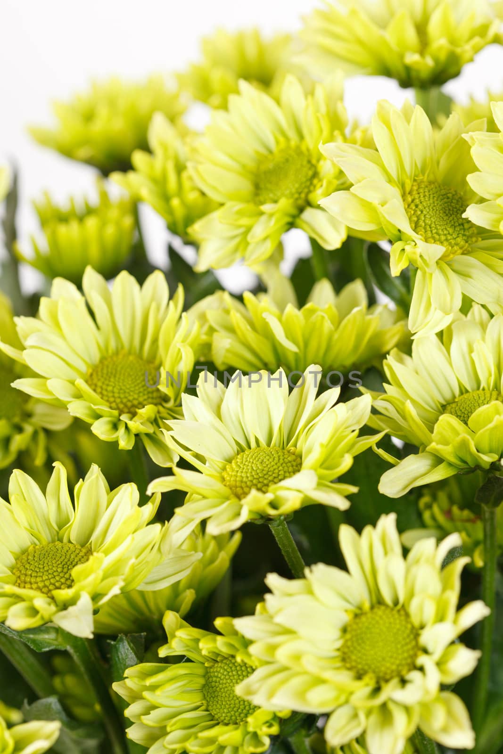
Query: What distance is the pollen-covered disc floret at (x=260, y=470) from the camera at?
A) 21.7 centimeters
B) 32.5 centimeters
Result: B
Query: Tell me the distance between the green stem at (x=491, y=618) and the pollen-covered disc floret at (x=260, y=470).
A) 4.8 centimeters
B) 13.2 centimeters
C) 7.9 centimeters
Result: C
Query: How much distance separates the camera from the green flower center at (x=440, y=217)?
A) 34.9 centimeters
B) 24.4 centimeters
Result: A
